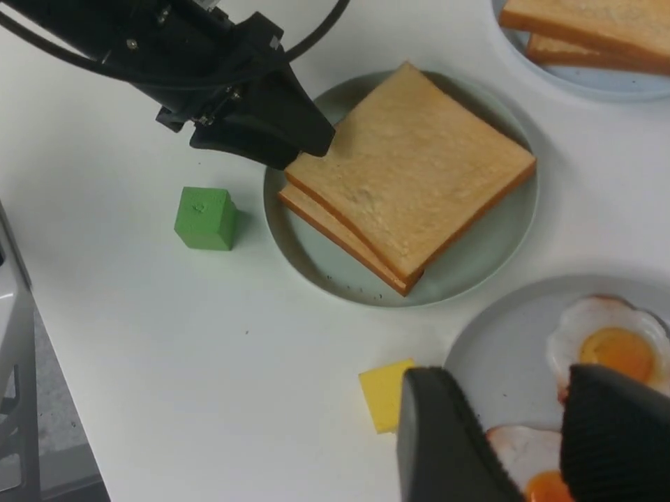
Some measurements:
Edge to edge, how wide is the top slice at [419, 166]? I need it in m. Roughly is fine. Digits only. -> 0.11
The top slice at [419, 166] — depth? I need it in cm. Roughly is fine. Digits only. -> 42
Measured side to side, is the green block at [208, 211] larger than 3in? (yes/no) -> No
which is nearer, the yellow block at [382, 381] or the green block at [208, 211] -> yellow block
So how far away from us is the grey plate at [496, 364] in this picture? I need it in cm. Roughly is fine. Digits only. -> 40
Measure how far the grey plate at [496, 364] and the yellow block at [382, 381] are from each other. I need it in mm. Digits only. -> 78
